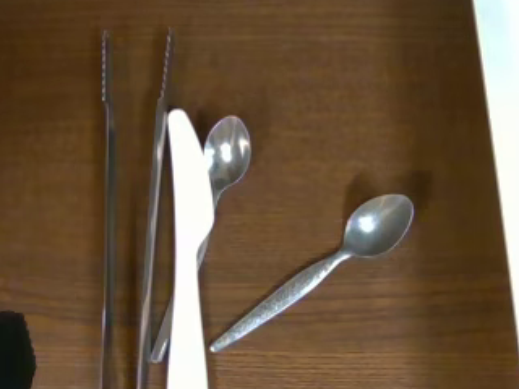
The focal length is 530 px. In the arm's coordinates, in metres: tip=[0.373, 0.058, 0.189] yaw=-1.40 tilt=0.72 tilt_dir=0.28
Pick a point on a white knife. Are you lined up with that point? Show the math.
White knife: at (193, 196)
Going straight down, the gripper lands at: (313, 307)
Gap right in the picture ≈ -0.068 m
Gap up in the picture ≈ 0.059 m
Picture right, in the arm's axes = (cos(yaw), sin(yaw)) = (cos(-1.40), sin(-1.40)) = (0.170, -0.985)
Picture up, in the arm's axes = (-sin(yaw), cos(yaw)) = (0.985, 0.170)
Move = gap right · picture right + gap up · picture up = -0.068 · (0.170, -0.985) + 0.059 · (0.985, 0.170) = (0.047, 0.077) m
New position = tip + move = (0.373, 0.058) + (0.047, 0.077) = (0.420, 0.135) m
Distance to move = √(0.047² + 0.077²) = 0.090 m
Lined up (within 0.02 m)? 0.090 ≥ 0.02, so no
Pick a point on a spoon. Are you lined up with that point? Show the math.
Spoon: at (381, 221)
Going straight down, the gripper lands at: (313, 307)
Gap right in the picture ≈ 0.037 m
Gap up in the picture ≈ 0.044 m
Picture right, in the arm's axes = (cos(yaw), sin(yaw)) = (cos(-1.40), sin(-1.40)) = (0.170, -0.985)
Picture up, in the arm's axes = (-sin(yaw), cos(yaw)) = (0.985, 0.170)
Move = gap right · picture right + gap up · picture up = 0.037 · (0.170, -0.985) + 0.044 · (0.985, 0.170) = (0.050, -0.029) m
New position = tip + move = (0.373, 0.058) + (0.050, -0.029) = (0.423, 0.029) m
Distance to move = √(0.050² + (-0.029)²) = 0.058 m
Lined up (within 0.02 m)? 0.058 ≥ 0.02, so no
